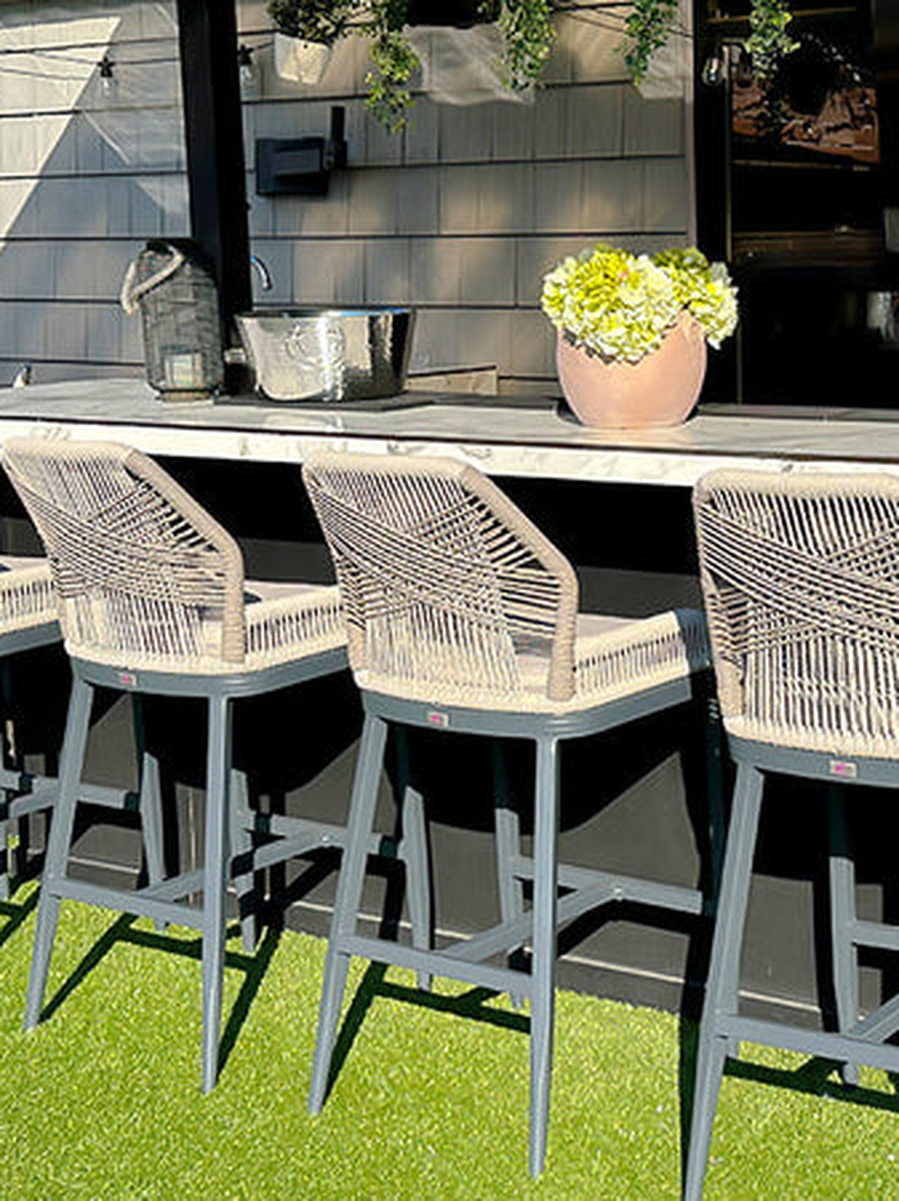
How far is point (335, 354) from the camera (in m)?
4.336
